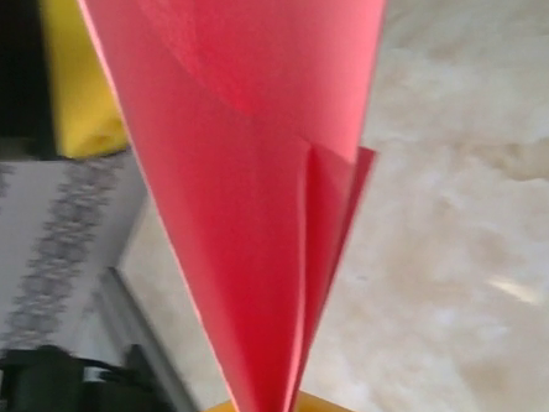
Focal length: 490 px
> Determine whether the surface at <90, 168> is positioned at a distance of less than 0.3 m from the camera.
No.
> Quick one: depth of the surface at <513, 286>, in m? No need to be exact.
0.24 m.
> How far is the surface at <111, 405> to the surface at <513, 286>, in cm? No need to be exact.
I'd say 35 cm.
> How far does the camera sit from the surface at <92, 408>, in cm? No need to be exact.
Estimated at 41 cm.
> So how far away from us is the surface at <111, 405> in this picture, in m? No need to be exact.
Maybe 0.42 m.
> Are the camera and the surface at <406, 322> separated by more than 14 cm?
Yes.
